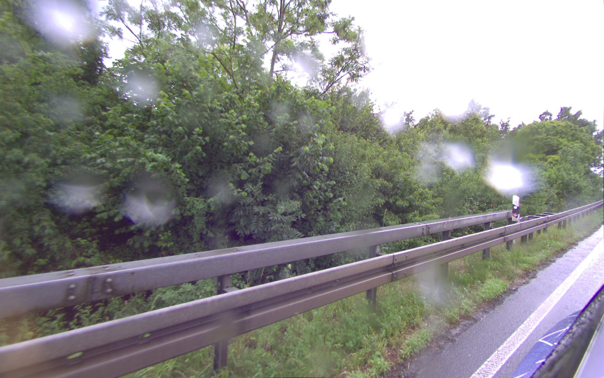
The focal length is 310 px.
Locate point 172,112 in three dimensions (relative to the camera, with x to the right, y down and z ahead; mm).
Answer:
(-1866, -1037, 4628)

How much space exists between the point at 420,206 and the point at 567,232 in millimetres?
6197

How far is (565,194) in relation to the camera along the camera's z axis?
20242mm

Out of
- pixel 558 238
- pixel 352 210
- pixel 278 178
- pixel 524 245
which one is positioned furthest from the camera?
pixel 558 238

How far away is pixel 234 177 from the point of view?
4.96 metres

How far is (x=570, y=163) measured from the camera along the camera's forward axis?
23397mm

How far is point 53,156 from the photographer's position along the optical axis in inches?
158

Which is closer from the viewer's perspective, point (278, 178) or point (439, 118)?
point (278, 178)

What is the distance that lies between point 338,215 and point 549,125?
3943cm

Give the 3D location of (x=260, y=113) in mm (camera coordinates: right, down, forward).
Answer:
(-709, -1300, 5912)

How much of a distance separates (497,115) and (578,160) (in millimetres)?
7578

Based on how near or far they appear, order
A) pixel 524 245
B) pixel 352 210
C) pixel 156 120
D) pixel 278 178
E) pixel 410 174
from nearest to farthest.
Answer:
1. pixel 156 120
2. pixel 352 210
3. pixel 278 178
4. pixel 410 174
5. pixel 524 245

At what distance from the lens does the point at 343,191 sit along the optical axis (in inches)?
217

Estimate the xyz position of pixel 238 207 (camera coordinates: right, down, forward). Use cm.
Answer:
(-89, 32, 466)

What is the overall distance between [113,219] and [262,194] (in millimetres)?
2290

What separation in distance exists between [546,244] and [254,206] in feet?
24.1

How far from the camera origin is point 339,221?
5560mm

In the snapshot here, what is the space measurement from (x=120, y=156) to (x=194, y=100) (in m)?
1.26

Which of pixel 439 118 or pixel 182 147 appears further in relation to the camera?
pixel 439 118

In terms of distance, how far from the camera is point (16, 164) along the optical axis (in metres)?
3.59

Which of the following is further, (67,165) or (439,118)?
(439,118)

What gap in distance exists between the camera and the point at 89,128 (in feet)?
19.4

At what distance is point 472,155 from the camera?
1387 cm
